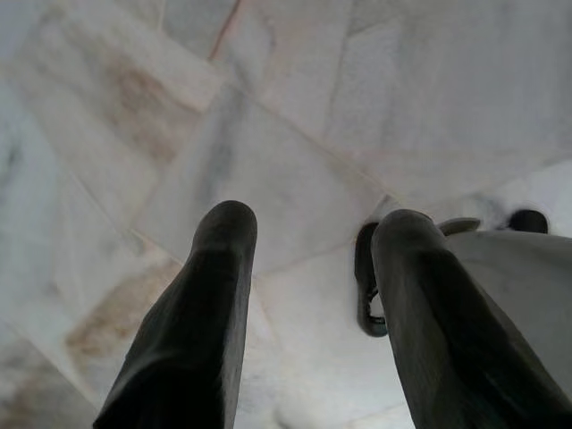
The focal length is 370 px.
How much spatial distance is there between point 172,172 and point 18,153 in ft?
0.94

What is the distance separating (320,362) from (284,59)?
1.754ft

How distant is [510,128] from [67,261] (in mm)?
818

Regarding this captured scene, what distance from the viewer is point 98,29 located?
2.075ft

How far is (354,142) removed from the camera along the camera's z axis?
24.43 inches

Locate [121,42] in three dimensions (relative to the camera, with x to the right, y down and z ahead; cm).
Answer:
(-28.9, -30.4, 63.1)

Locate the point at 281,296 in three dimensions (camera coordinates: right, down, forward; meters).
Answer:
(-0.010, 0.143, 0.639)

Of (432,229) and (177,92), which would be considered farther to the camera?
(177,92)

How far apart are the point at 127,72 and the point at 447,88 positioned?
55.5cm

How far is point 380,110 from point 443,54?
0.468ft

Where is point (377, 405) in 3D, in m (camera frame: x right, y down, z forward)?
(0.164, 0.343, 0.649)

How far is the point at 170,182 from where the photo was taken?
64.1 cm

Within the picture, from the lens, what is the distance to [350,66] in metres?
0.61

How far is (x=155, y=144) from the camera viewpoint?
638 mm

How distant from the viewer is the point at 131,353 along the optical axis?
6.2 cm

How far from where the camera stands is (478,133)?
61.2cm

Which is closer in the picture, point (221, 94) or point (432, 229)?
point (432, 229)

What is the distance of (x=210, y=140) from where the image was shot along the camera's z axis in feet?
2.07

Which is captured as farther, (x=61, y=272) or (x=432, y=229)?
(x=61, y=272)

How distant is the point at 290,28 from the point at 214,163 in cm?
26.6

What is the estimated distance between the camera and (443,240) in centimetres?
8.6
